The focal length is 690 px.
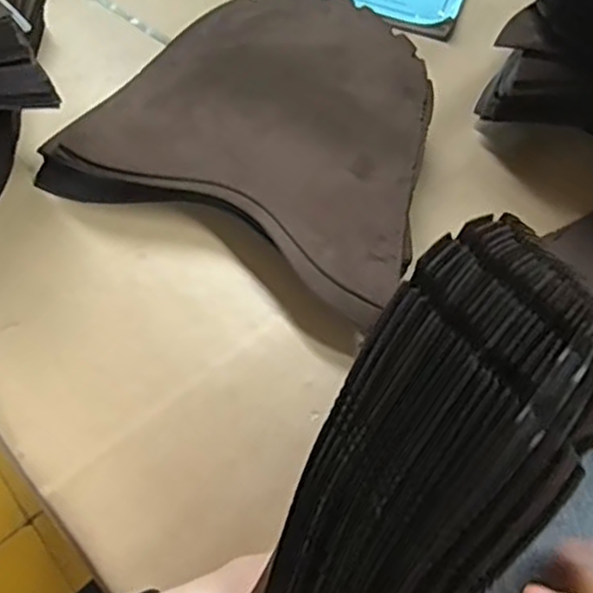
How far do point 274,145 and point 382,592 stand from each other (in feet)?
1.049

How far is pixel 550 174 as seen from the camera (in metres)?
0.549

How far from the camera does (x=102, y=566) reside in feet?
1.272

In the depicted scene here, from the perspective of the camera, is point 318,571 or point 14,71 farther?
point 14,71

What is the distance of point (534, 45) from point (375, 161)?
6.07 inches

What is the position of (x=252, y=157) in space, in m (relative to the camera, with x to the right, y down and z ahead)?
(-0.032, -0.100, 0.491)

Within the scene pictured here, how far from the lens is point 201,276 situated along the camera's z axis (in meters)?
0.493

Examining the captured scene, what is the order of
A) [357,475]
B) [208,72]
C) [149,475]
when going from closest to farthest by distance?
[357,475], [149,475], [208,72]

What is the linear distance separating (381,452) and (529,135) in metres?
0.380

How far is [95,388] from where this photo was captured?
44.5cm

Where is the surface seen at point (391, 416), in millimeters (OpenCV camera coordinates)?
(37, 46, 272)

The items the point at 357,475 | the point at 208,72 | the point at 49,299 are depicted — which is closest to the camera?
the point at 357,475

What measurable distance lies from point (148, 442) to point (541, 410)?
0.254 metres

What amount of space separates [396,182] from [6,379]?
0.288 m

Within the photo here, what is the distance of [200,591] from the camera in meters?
0.339

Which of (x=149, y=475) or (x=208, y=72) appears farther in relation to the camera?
(x=208, y=72)

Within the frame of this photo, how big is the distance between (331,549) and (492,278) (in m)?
0.125

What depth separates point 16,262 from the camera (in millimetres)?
489

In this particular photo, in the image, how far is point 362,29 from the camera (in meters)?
0.544

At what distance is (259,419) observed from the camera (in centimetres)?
43.5

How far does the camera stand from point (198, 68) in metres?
0.523

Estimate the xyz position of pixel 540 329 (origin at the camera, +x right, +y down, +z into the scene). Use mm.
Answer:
(92, 12, 264)

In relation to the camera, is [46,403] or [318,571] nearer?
[318,571]
